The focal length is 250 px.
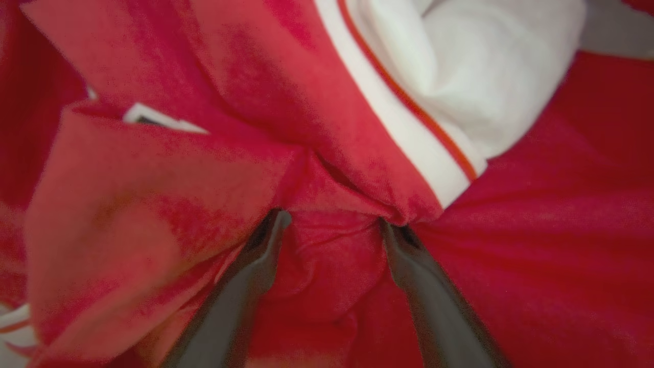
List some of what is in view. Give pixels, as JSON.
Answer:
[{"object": "red clothing", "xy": [327, 265]}]

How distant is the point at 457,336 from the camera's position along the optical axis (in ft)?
0.190
